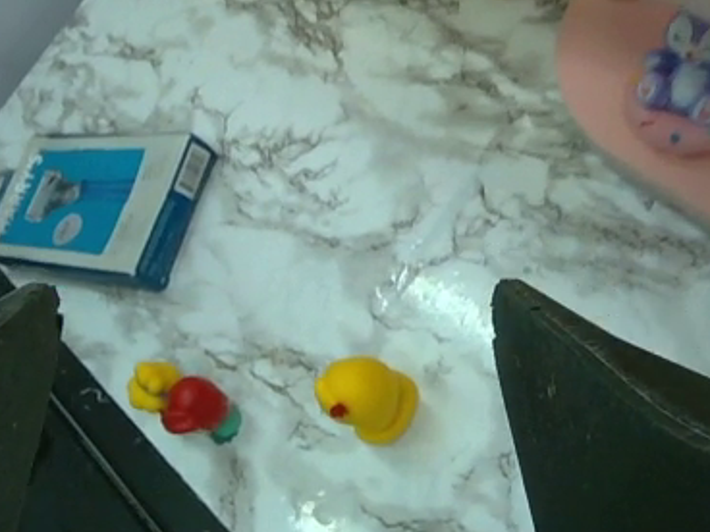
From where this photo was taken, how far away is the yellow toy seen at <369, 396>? 36.9 centimeters
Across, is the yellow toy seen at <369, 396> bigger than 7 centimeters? nope
